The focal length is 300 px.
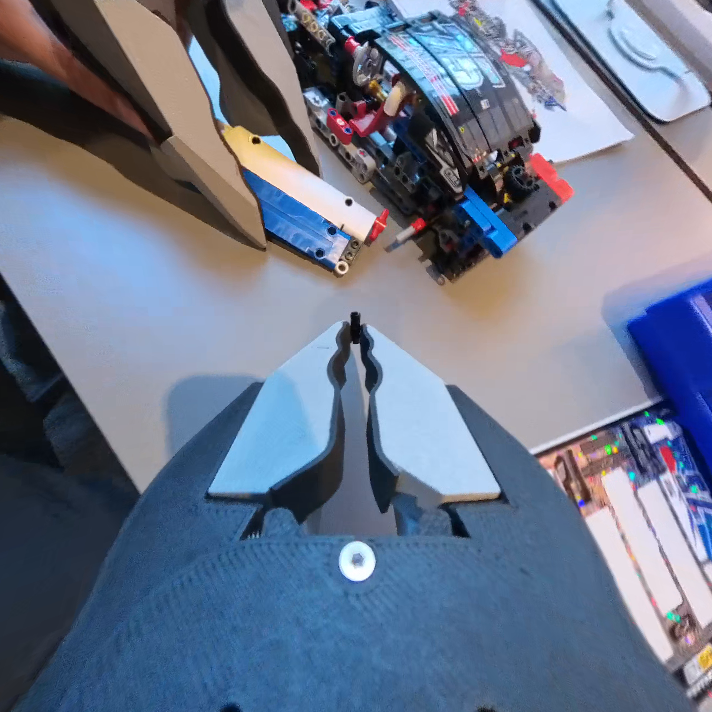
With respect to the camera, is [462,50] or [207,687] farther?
[462,50]

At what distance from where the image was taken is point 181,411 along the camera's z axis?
15.0 centimetres

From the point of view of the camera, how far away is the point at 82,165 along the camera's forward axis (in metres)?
0.171

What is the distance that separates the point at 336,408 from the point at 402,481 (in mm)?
29

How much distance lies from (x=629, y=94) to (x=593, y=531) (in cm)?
49.3

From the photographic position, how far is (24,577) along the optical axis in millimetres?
168

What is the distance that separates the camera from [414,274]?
0.209 metres

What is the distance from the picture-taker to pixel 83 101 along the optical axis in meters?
0.182

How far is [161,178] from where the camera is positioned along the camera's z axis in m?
0.181

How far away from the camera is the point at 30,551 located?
0.173 m

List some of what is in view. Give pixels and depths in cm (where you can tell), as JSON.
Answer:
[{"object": "small black pin", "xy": [355, 326]}, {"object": "sticker sheet", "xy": [647, 539], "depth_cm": 19.5}, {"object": "car", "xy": [443, 135], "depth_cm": 16.0}, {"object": "printed instruction sheet", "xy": [559, 96], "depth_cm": 31.3}, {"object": "blue box", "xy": [678, 346], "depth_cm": 20.8}]

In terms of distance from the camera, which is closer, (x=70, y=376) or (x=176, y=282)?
(x=70, y=376)

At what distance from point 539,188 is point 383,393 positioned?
0.627 ft

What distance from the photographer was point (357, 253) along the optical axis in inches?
7.78

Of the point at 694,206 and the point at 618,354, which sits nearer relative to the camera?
the point at 618,354

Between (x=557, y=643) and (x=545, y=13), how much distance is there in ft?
1.953

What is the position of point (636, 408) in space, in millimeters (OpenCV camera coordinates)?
(210, 40, 224)

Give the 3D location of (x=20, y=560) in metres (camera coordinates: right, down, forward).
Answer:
(-0.189, 0.116, 0.169)
